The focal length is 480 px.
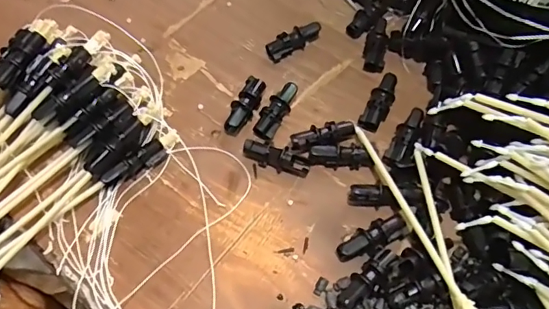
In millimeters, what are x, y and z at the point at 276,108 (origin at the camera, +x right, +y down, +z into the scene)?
(2, -48, 492)

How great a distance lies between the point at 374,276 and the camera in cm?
40.7

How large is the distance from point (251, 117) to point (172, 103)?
89 mm

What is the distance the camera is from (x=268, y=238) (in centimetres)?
44.2

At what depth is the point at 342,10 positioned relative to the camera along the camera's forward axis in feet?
1.908

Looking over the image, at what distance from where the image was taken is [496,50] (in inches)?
18.98

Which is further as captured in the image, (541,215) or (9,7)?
(9,7)

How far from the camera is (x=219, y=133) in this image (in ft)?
1.639

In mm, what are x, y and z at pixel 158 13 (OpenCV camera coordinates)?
(-140, -171, 580)

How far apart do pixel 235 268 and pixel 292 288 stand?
0.053m

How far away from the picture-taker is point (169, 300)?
41.2cm

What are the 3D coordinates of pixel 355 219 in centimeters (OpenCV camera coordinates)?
(7.7, 6.1, 45.2)

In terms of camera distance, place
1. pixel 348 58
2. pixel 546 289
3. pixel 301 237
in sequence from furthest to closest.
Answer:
pixel 348 58, pixel 301 237, pixel 546 289

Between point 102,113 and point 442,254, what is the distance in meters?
0.336

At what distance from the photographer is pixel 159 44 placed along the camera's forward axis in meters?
0.558

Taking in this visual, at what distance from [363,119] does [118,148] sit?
0.244 meters

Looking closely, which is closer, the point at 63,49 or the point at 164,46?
the point at 63,49

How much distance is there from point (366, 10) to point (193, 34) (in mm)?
206

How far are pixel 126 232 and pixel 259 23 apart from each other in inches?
11.26

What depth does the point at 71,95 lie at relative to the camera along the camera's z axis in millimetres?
449

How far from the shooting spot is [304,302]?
1.343 feet

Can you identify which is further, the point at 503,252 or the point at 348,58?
the point at 348,58

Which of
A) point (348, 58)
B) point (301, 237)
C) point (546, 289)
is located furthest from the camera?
point (348, 58)
